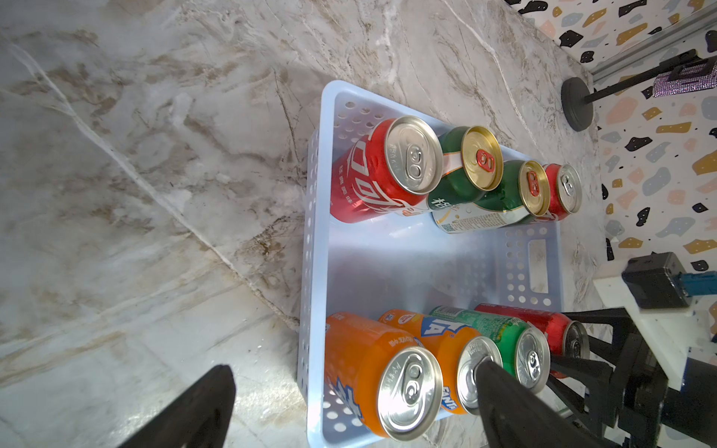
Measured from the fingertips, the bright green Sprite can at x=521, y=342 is 19.7 cm away.
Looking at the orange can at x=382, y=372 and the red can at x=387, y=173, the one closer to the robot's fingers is the orange can.
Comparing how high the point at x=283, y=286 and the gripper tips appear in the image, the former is higher.
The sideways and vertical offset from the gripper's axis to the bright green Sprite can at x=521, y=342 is 14.7 cm right and 9.2 cm down.
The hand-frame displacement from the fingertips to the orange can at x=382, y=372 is 1.7 cm right, 5.4 cm down and 4.0 cm forward.
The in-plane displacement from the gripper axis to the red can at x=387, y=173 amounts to 2.3 cm right and 4.5 cm up.
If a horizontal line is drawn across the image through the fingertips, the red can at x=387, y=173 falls above it.
